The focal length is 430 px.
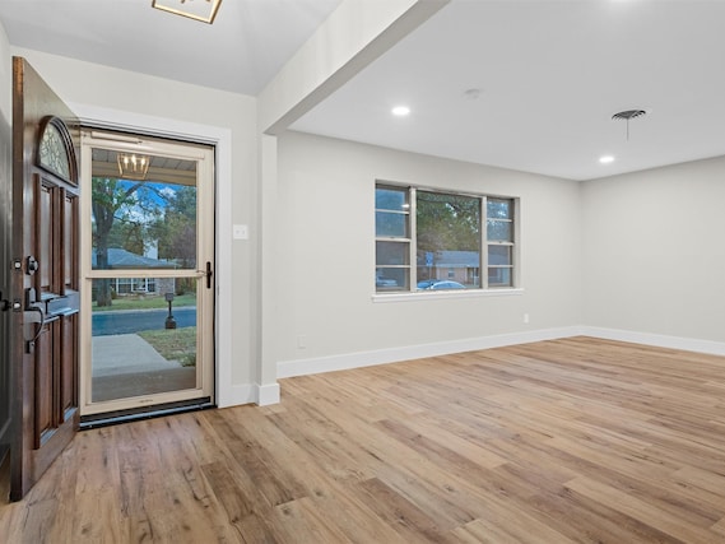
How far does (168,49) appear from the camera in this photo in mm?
2801

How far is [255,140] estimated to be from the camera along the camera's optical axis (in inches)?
140

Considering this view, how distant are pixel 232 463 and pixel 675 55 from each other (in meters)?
3.74

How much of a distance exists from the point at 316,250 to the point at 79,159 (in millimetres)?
2189

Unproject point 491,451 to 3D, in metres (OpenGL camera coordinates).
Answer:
(0.77, -1.08, -2.56)

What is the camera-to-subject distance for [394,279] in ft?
17.2

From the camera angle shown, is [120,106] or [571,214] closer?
[120,106]

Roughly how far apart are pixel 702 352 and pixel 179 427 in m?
6.08

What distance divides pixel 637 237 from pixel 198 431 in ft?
20.3

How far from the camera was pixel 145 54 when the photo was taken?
2.87 meters

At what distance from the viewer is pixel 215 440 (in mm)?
2772

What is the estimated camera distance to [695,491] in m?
2.06

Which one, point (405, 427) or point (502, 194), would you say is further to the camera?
point (502, 194)

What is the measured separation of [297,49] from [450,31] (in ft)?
3.19

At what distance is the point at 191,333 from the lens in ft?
11.7

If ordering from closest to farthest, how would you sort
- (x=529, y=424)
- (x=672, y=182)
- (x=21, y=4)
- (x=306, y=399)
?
1. (x=21, y=4)
2. (x=529, y=424)
3. (x=306, y=399)
4. (x=672, y=182)

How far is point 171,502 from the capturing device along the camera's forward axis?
2054mm

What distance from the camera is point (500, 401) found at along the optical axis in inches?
138

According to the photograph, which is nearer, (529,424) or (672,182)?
(529,424)

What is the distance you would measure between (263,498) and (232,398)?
4.86ft

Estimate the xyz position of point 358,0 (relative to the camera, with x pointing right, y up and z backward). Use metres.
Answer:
(-0.02, 1.34, -2.13)

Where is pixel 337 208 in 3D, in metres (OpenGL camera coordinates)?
(-0.27, 0.69, -4.68)

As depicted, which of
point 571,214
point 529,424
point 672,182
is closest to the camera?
point 529,424
